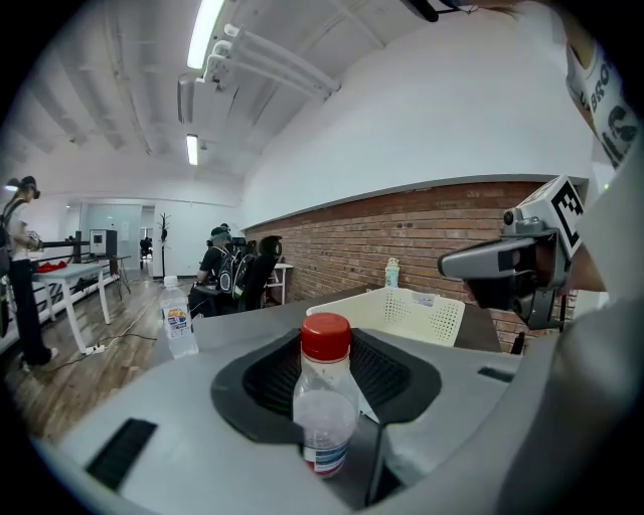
Given the surface at (203, 319) and the surface at (336, 341), return the one farther from the camera. Answer: the surface at (203, 319)
From the camera's point of view, is the surface at (252, 176) or the surface at (350, 200) farther away? Answer: the surface at (252, 176)
Check whether the distance from the camera to the surface at (319, 144) is below 0.8 m. Answer: no
